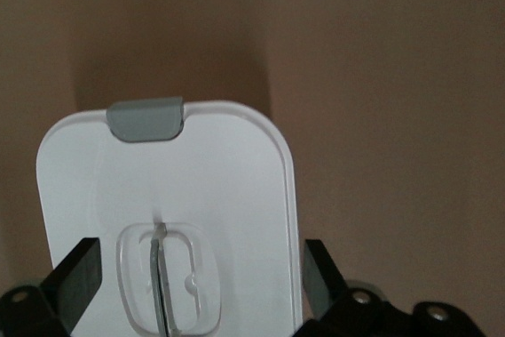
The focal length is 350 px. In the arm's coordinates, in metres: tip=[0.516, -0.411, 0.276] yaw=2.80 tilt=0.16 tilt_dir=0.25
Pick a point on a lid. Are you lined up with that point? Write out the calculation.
Lid: pixel (230, 178)
Where the gripper would land: (230, 176)
Error right in the picture ≈ -0.001 m
Error up in the picture ≈ -0.001 m
Picture right, in the arm's axes = (cos(yaw), sin(yaw)) = (cos(2.80), sin(2.80)) = (-0.942, 0.335)
Picture up, in the arm's axes = (-sin(yaw), cos(yaw)) = (-0.335, -0.942)
Move = error right · picture right + error up · picture up = -0.001 · (-0.942, 0.335) + (-0.001) · (-0.335, -0.942) = (0.001, 0.001) m
Target = tip + move = (0.516, -0.411) + (0.001, 0.001) = (0.517, -0.410) m
Length of the move = √(0.001² + 0.001²) = 0.001 m
Lined up (within 0.02 m)? 0.001 < 0.02, so yes
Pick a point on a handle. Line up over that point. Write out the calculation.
Handle: pixel (164, 284)
Where the gripper would land: (230, 176)
Error right in the picture ≈ -0.064 m
Error up in the picture ≈ -0.107 m
Picture right, in the arm's axes = (cos(yaw), sin(yaw)) = (cos(2.80), sin(2.80)) = (-0.942, 0.335)
Picture up, in the arm's axes = (-sin(yaw), cos(yaw)) = (-0.335, -0.942)
Move = error right · picture right + error up · picture up = -0.064 · (-0.942, 0.335) + (-0.107) · (-0.335, -0.942) = (0.096, 0.079) m
Target = tip + move = (0.516, -0.411) + (0.096, 0.079) = (0.612, -0.332) m
Length of the move = √(0.096² + 0.079²) = 0.124 m
Already lined up (within 0.02 m)? 0.124 ≥ 0.02, so no
